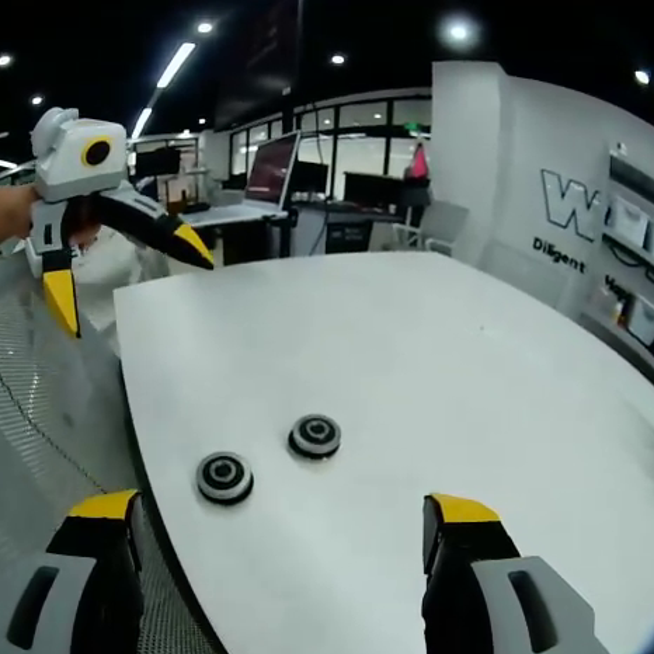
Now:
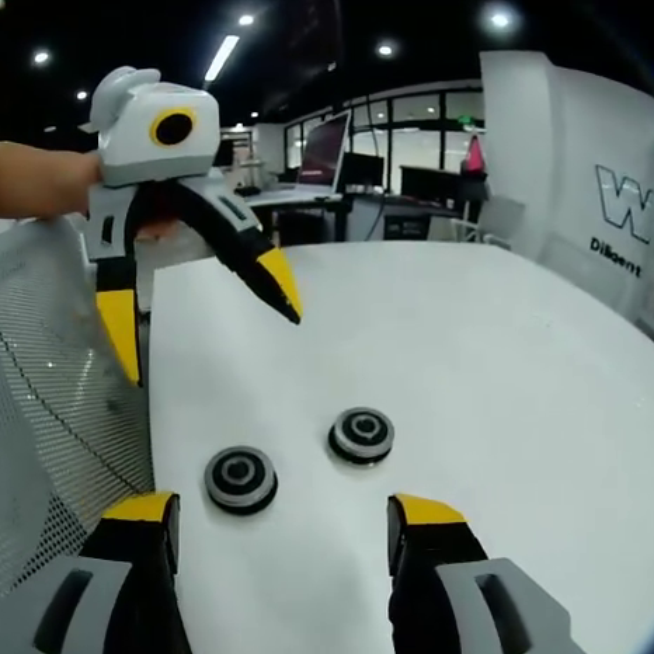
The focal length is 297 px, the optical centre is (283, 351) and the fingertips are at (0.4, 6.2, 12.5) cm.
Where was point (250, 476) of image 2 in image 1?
[233, 474]
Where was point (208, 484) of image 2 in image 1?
[199, 482]
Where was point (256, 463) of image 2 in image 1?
[236, 464]
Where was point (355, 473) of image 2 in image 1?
[313, 467]
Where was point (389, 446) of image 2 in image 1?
[338, 444]
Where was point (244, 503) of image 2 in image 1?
[230, 495]
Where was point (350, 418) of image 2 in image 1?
[305, 424]
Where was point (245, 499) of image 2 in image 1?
[230, 492]
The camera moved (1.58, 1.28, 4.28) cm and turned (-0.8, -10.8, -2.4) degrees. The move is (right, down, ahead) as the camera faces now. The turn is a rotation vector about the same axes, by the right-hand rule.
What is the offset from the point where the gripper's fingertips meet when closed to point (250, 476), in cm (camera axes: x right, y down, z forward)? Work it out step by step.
Same point in image 1: (233, 474)
Lens distortion: too large to triangulate
Estimated depth ≈ 15.9 cm
Right of the camera ≈ -1.9 cm
Down from the camera ≈ 7.2 cm
From the fingertips = (right, down, depth) - fingertips = (-1.9, 7.2, 15.9) - (0.4, 6.2, 12.5) = (-2.3, 1.0, 3.4) cm
Between the fingers? no
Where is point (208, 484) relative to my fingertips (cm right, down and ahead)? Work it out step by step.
Same point in image 1: (199, 482)
Lens distortion: too large to triangulate
Estimated depth ≈ 15.6 cm
Right of the camera ≈ -4.4 cm
Down from the camera ≈ 7.7 cm
From the fingertips = (right, down, depth) - fingertips = (-4.4, 7.7, 15.6) - (0.4, 6.2, 12.5) = (-4.8, 1.5, 3.1) cm
Between the fingers? no
